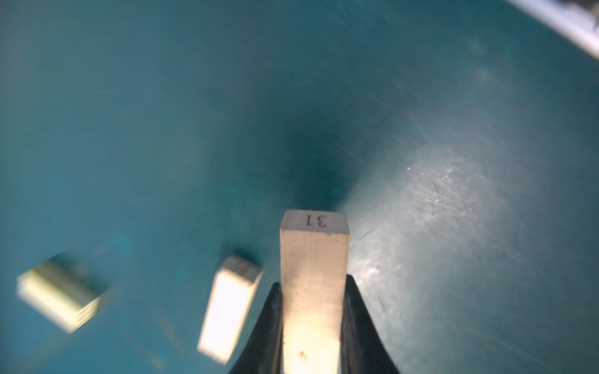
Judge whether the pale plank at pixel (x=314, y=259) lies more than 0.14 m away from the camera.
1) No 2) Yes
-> 1
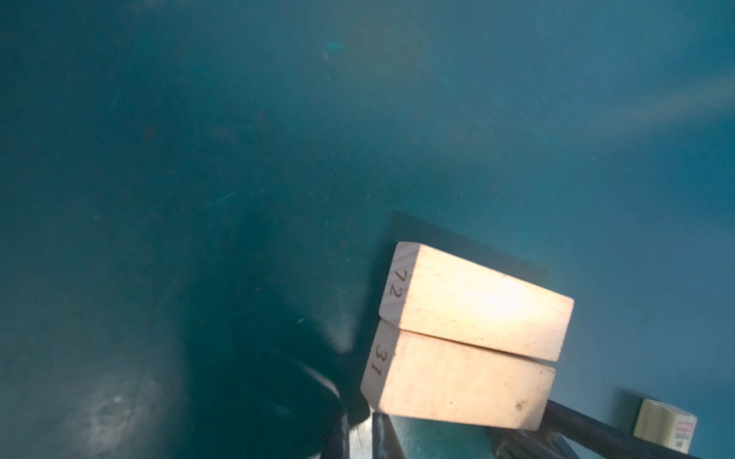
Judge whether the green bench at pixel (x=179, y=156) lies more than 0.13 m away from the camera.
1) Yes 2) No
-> 2
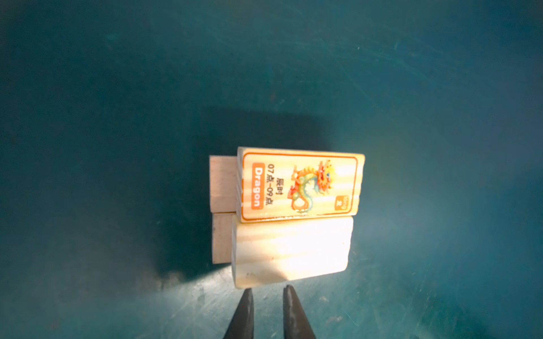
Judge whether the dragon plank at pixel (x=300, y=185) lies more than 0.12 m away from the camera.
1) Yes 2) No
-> 2
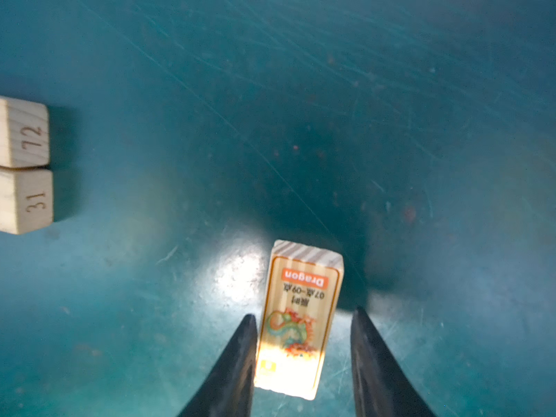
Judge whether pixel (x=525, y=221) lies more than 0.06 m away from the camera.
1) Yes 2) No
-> 1
